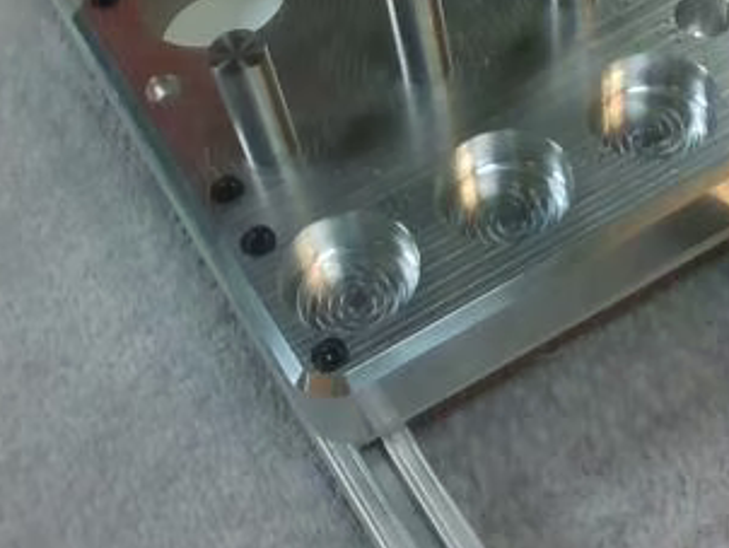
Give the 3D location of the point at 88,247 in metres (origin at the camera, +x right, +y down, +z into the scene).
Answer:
(-0.090, -0.009, 0.488)

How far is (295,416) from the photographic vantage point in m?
0.419

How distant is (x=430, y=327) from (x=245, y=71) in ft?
0.277

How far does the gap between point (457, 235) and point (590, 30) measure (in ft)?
0.270

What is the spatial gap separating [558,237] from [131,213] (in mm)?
161

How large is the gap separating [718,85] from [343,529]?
0.166 m

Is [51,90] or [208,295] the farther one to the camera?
[51,90]

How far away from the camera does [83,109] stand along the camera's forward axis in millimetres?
520

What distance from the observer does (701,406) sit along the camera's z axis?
42.2cm

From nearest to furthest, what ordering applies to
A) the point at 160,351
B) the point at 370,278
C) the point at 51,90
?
1. the point at 370,278
2. the point at 160,351
3. the point at 51,90

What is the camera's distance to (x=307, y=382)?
0.387m

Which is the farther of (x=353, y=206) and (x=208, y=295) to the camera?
(x=208, y=295)

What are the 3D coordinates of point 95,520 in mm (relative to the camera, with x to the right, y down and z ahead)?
(-77, 71, 435)

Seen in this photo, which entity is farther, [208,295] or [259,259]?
[208,295]

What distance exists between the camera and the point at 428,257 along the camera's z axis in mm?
399

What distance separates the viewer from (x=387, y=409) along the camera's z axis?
400mm

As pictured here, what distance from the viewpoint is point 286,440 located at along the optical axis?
1.437ft

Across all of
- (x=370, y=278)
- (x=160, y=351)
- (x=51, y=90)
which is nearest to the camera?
(x=370, y=278)

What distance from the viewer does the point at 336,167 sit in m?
0.419

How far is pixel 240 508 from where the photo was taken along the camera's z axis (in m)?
0.429

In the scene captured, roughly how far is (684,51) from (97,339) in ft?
0.659

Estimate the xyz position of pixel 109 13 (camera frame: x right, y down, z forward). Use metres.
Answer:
(-0.080, -0.082, 0.469)

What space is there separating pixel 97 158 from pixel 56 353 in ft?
0.248
